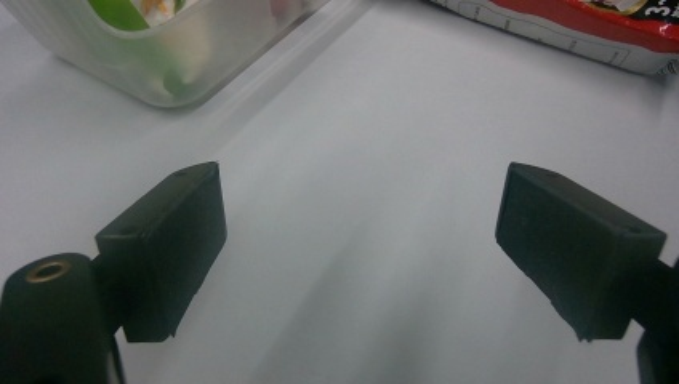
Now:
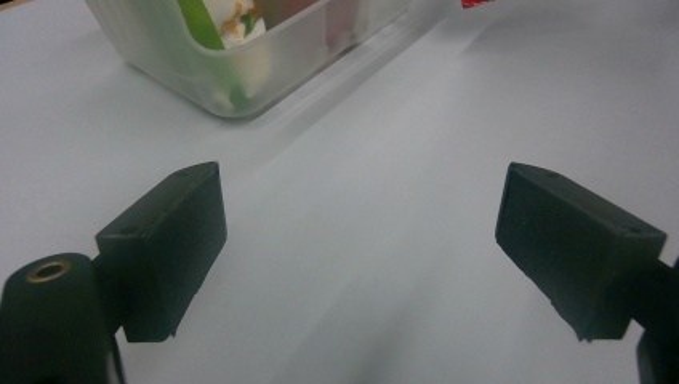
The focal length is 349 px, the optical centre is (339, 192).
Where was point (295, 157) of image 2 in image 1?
[246, 145]
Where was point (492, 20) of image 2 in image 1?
out of view
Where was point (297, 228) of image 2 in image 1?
[249, 224]
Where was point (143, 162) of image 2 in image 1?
[76, 166]
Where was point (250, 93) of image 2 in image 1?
[188, 78]
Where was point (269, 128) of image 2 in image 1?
[217, 115]
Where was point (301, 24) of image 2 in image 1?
out of view
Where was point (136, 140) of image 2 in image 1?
[69, 141]
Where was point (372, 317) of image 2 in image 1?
[334, 316]
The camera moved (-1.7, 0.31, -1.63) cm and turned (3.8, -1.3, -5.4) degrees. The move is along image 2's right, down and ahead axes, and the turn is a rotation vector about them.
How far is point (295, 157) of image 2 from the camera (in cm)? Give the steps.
Match in image 1: (246, 145)
Lens distortion: small
Corrected for the turn = (246, 145) rotated by (-3.8, 1.3, 5.4) degrees = (259, 161)
Disparity in x = 259 - 295 = -36 px
Pixels from centre = 259 - 339 = -80 px
Depth = (focal length * move right - pixels from centre * move ahead) / disparity = (349 * (-1.7) - (-80) * (-1.63)) / (-36) = (-593.3 - 130.4) / (-36) = -723.7 / (-36) = 20.1 cm
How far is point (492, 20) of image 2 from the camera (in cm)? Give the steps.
Match in image 1: out of view, so can't triangulate
Depth by eye: about 31.0 cm
